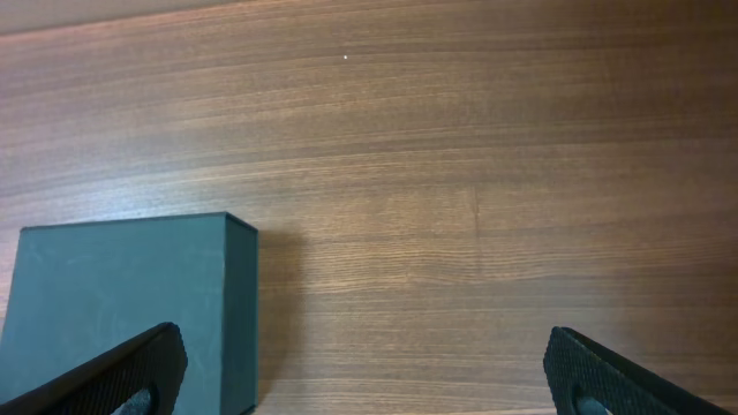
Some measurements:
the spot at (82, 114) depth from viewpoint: 18.3 inches
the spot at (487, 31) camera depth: 17.6 inches
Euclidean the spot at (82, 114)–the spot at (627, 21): 26.5 inches
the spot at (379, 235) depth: 15.6 inches
